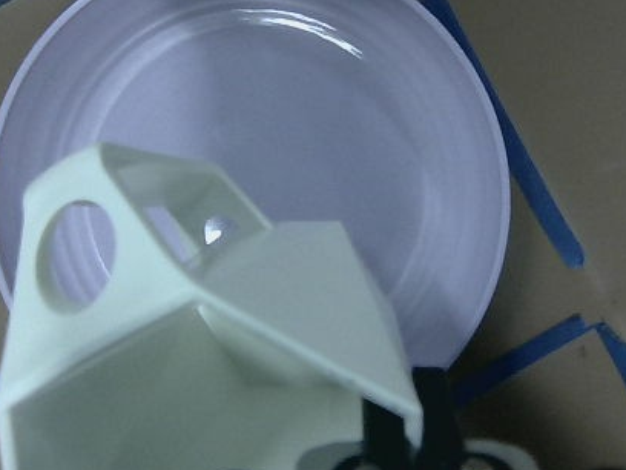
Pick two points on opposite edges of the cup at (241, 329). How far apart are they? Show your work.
Physical span ≈ 9.2 cm
Endpoints: (8, 329), (396, 329)
Apparent span = 396 − 8 = 388 px
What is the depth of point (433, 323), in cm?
28.2
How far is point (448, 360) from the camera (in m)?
0.274
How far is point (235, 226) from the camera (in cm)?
24.2
